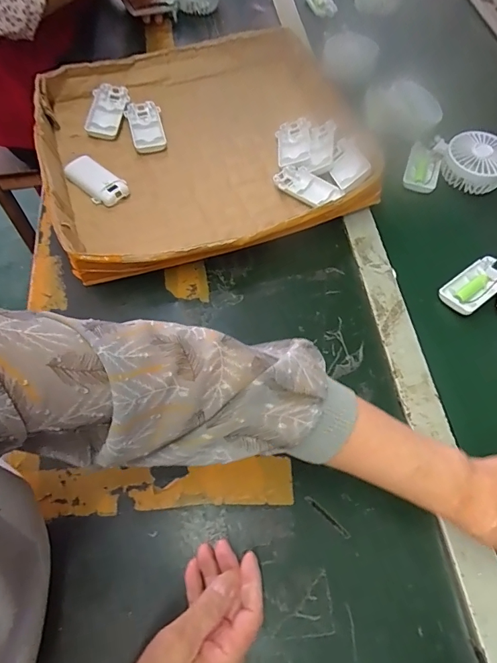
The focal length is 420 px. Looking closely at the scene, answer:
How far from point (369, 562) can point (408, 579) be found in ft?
0.113

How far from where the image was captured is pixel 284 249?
0.528 m

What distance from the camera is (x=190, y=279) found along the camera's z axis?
50.8 cm

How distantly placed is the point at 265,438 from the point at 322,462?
0.174 feet

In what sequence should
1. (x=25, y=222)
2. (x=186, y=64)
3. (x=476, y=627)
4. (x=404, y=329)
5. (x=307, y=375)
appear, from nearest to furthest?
(x=307, y=375) → (x=476, y=627) → (x=404, y=329) → (x=186, y=64) → (x=25, y=222)

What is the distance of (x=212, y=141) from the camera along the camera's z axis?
2.013 ft

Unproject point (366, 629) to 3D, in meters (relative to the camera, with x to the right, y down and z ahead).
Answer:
(0.100, 0.253, 0.349)

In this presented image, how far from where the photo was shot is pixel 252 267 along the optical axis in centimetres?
51.7

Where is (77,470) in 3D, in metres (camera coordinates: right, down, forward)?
(-0.164, 0.134, 0.397)

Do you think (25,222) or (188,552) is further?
(25,222)

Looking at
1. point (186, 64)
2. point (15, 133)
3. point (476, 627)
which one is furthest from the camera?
point (15, 133)

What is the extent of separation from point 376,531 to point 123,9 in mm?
891

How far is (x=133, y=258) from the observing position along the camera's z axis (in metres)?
0.456

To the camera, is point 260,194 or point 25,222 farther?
point 25,222

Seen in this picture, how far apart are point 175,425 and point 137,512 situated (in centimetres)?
15.9

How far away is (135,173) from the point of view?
0.575 metres

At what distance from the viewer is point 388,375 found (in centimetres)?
45.8

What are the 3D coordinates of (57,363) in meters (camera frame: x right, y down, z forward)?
(-0.102, 0.017, 0.223)

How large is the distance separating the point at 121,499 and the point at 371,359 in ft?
0.975

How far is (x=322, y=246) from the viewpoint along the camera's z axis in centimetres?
52.9

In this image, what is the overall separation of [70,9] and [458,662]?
907mm

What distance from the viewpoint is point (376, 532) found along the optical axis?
1.251ft

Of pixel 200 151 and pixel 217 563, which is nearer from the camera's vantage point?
pixel 217 563
